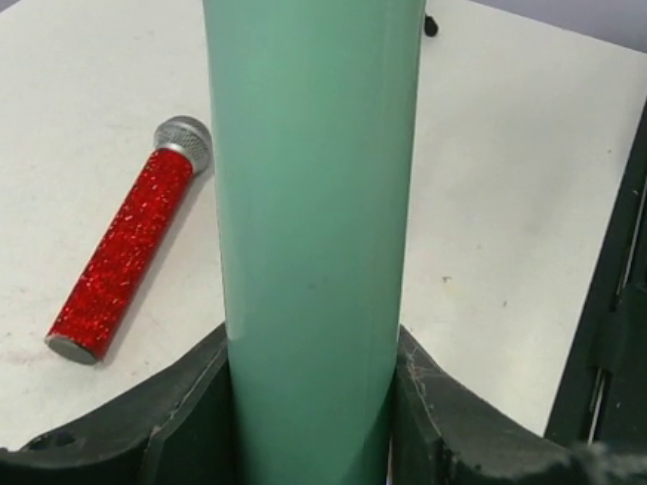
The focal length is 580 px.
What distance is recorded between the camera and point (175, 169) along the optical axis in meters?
0.485

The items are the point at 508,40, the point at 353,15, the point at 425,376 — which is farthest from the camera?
the point at 508,40

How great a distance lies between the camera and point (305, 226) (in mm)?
90

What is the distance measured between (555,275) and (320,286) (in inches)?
16.74

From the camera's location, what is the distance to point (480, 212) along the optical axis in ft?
1.684

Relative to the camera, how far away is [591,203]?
52.5cm

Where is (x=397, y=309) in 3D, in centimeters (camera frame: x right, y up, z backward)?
(1.4, -1.2, -10.7)

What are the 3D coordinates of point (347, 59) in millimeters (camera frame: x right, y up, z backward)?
(3, 25, -82)

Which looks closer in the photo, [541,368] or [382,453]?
[382,453]

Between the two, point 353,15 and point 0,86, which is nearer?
point 353,15

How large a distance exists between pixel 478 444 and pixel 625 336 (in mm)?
426

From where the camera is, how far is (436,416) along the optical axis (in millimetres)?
85

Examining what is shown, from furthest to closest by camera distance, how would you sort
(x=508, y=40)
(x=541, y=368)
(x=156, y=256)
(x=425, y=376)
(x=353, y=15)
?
(x=508, y=40)
(x=156, y=256)
(x=541, y=368)
(x=425, y=376)
(x=353, y=15)

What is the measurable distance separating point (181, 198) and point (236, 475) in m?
0.409

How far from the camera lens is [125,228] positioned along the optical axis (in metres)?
0.446

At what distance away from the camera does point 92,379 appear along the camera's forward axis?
1.333 feet

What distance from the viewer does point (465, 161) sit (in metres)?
0.553

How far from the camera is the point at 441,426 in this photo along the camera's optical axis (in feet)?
0.265

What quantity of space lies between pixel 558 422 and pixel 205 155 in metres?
0.353

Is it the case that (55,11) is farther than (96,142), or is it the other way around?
(55,11)

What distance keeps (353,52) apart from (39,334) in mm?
417

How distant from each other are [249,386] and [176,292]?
0.362 meters

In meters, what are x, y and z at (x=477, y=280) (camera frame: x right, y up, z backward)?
(0.125, -0.031, -0.468)
